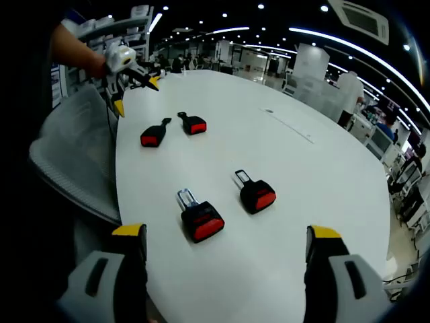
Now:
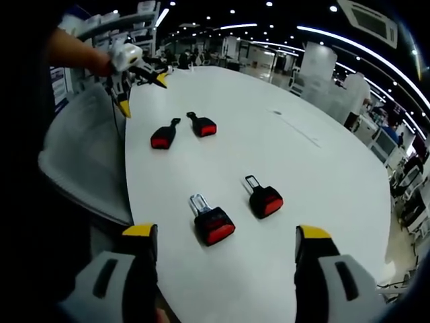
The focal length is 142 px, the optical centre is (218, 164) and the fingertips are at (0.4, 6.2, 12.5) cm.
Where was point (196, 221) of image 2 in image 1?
[183, 216]
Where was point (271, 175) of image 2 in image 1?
[262, 170]
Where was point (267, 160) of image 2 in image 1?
[259, 156]
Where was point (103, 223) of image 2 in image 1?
[93, 220]
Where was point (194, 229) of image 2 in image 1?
[181, 225]
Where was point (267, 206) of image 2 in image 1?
[258, 201]
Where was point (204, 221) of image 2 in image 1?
[191, 215]
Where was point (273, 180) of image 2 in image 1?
[265, 174]
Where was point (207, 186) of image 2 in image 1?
[197, 183]
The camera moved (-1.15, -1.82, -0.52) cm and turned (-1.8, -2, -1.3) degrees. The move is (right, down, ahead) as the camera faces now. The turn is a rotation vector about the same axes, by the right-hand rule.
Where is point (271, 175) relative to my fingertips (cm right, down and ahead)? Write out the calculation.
Match in image 1: (262, 170)
Lens distortion: small
Corrected for the turn = (262, 170) rotated by (1.8, 2, 1.3) degrees = (267, 167)
Disparity in y = 167 - 175 = -8 px, too small to triangulate
Estimated depth ≈ 30.0 cm
Right of the camera ≈ 11.6 cm
Down from the camera ≈ 2.5 cm
Offset = (right, down, depth) - fingertips = (11.6, 2.5, 30.0) - (0.4, 6.2, 12.5) = (11.2, -3.7, 17.5) cm
Between the fingers? no
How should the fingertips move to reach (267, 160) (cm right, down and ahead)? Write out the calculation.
Match in image 1: (259, 156)
Lens distortion: small
Corrected for the turn = (259, 156) rotated by (1.8, 2, 1.3) degrees = (265, 152)
Disparity in y = 152 - 160 = -8 px, too small to triangulate
Estimated depth ≈ 33.5 cm
Right of the camera ≈ 12.0 cm
Down from the camera ≈ -1.0 cm
Offset = (right, down, depth) - fingertips = (12.0, -1.0, 33.5) - (0.4, 6.2, 12.5) = (11.6, -7.2, 21.0) cm
Between the fingers? no
